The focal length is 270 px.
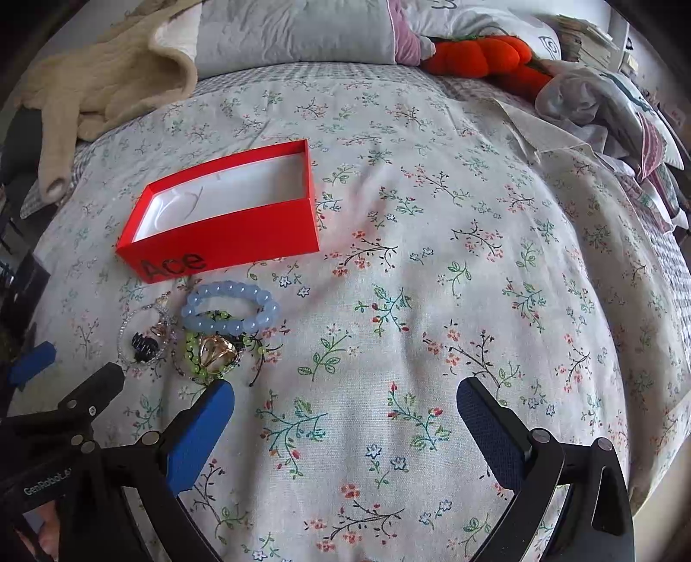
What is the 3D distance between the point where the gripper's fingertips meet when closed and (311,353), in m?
0.055

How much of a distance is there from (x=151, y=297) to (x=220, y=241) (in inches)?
3.96

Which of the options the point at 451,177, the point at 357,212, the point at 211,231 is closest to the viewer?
the point at 211,231

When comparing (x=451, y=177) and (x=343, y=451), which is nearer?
(x=343, y=451)

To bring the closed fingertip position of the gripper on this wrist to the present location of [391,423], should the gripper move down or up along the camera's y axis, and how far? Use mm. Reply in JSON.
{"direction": "down", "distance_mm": 38}

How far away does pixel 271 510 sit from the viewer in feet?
0.395

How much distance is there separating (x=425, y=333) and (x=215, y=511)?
0.194 m

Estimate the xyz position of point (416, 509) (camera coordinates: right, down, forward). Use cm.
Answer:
(4.4, 12.8, 12.6)

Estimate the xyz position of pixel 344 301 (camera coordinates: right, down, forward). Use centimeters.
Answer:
(-0.2, -0.2, 19.7)

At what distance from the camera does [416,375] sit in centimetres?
17.1

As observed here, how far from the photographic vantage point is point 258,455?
137 millimetres

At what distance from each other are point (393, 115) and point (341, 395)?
427mm

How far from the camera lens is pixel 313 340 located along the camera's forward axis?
7.22 inches

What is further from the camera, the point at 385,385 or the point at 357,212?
the point at 357,212

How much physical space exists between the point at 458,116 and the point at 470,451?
1.636 feet

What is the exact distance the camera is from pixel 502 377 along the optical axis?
6.55 inches

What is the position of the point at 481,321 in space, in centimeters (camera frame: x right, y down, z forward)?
(10.6, 1.3, 19.1)

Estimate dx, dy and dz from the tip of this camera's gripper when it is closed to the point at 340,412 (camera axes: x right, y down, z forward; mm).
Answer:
(-5, 30, 26)

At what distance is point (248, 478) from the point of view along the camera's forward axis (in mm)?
130

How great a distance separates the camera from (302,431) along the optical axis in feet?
0.478

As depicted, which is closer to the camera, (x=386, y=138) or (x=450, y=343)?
(x=450, y=343)

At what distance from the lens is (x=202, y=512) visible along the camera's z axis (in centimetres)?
11.6

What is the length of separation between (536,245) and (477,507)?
0.246 metres

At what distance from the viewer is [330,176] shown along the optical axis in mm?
265

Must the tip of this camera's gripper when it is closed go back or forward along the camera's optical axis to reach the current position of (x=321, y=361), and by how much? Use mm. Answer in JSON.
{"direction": "forward", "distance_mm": 46}

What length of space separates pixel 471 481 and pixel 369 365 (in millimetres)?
108

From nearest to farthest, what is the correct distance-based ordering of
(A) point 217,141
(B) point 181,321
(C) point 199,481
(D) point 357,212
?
(C) point 199,481 < (B) point 181,321 < (D) point 357,212 < (A) point 217,141
